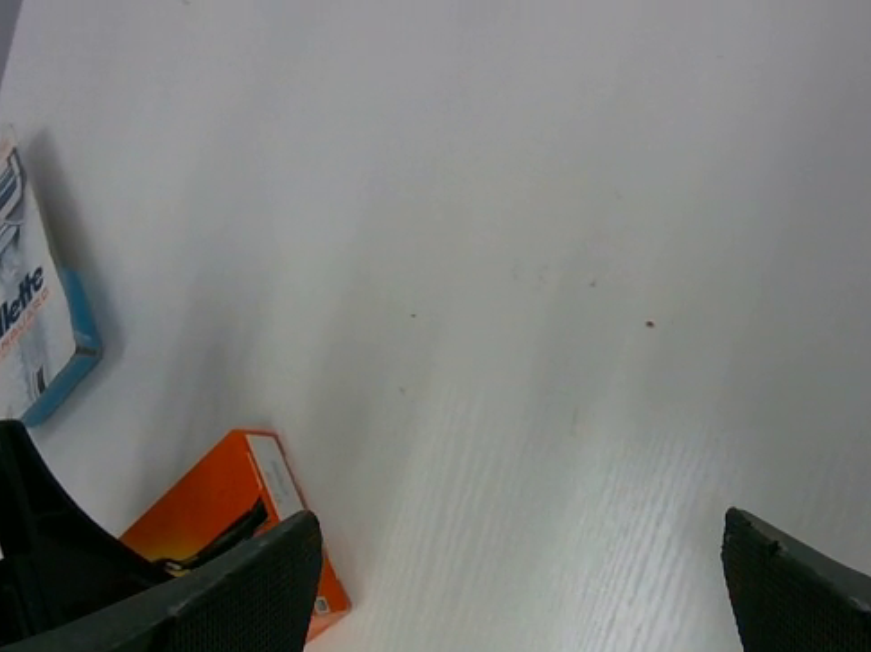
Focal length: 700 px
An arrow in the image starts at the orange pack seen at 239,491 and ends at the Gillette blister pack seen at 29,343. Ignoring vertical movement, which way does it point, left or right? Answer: left
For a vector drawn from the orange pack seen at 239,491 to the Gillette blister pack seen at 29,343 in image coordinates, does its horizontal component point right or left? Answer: left
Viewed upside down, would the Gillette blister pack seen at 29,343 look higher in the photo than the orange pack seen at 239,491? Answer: no
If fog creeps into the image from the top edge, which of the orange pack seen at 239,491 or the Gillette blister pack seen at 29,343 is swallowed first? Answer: the Gillette blister pack
